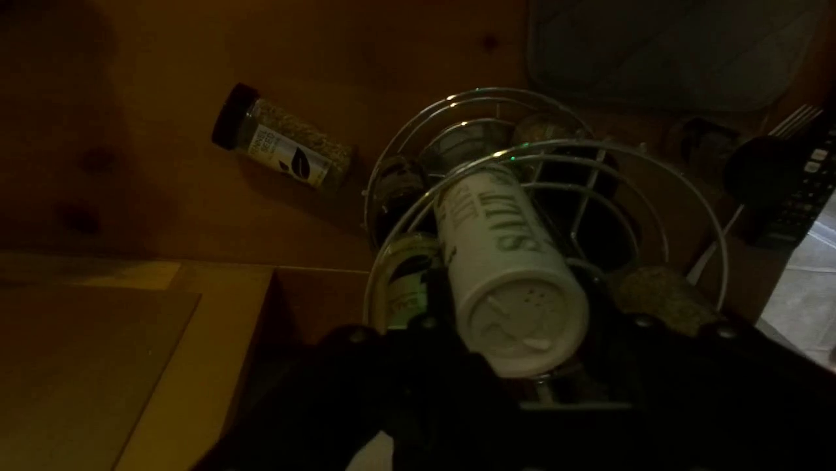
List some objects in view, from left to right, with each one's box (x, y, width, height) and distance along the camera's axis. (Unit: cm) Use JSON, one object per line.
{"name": "spice jar", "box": [212, 84, 141, 108], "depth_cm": 31.0}
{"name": "wire spice rack", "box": [364, 88, 365, 234], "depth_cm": 35.7}
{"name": "spice jar", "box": [368, 154, 68, 94], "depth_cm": 29.2}
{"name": "spice jar", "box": [370, 232, 72, 101], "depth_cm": 19.4}
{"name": "metal fork", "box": [686, 104, 136, 181], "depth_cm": 36.5}
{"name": "black remote control", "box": [747, 100, 89, 151], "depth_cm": 39.7}

